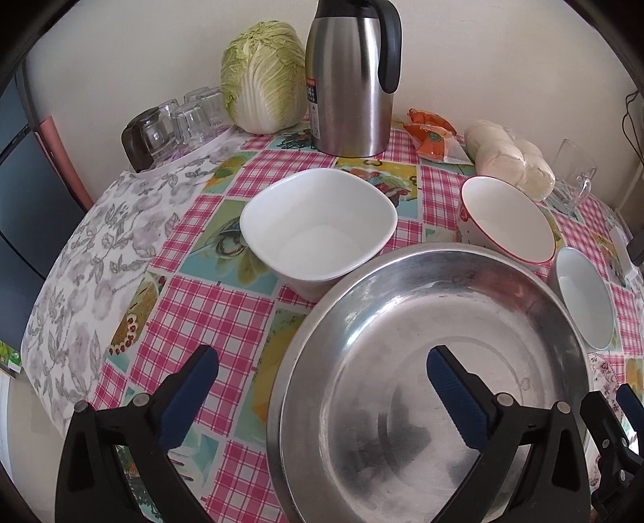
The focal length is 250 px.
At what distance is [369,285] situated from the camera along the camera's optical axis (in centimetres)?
15.5

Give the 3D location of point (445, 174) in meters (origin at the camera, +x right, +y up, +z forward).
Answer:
(0.178, 0.146, 0.299)

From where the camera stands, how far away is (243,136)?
1.313 feet

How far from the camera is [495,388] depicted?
5.19 inches

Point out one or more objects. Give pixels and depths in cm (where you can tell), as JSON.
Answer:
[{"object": "pale blue bowl", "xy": [586, 297]}, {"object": "red-rimmed bowl", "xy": [507, 221], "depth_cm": 21.2}, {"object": "white square bowl", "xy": [318, 233], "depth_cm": 24.6}, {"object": "large steel pan", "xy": [389, 355], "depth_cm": 15.4}, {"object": "cabbage", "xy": [261, 93], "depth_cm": 29.2}, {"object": "orange packet", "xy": [433, 136], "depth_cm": 29.0}]

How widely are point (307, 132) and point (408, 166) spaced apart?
194mm

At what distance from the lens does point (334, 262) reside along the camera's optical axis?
228 mm

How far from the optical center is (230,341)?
7.65 inches

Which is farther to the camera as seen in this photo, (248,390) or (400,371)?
(248,390)

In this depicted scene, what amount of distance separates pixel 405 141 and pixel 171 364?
0.455m

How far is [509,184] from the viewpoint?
19.8 cm

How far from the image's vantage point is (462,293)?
169 mm

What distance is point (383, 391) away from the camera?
0.463 feet

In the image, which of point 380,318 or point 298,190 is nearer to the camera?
point 380,318

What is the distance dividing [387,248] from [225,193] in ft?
0.723

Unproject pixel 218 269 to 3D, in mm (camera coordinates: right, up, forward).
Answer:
(-104, 7, 234)

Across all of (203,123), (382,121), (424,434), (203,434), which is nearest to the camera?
(424,434)

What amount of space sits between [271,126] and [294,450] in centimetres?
43.3
